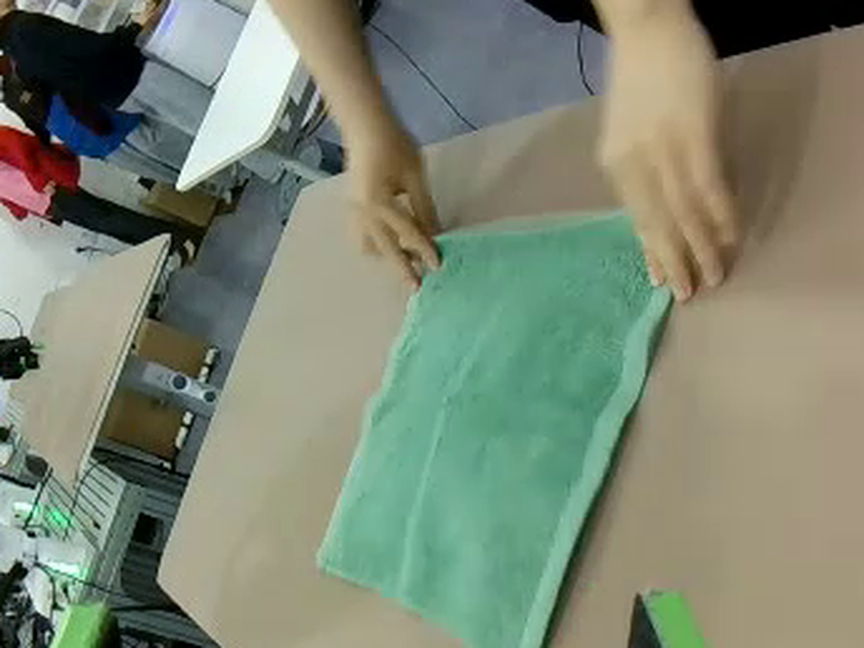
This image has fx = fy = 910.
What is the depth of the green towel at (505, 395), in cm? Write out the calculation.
Real span ≈ 33.1 cm
Edge pixels: (423, 615), (572, 221)
Apparent span = √((572 − 423)² + (615 − 221)²) = 421 px
Distance = focal length × real span / apparent span = 910 × 33.1 / 421 = 71.5 cm
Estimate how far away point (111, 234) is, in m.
5.099
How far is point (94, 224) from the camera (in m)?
5.014
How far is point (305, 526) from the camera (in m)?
0.901
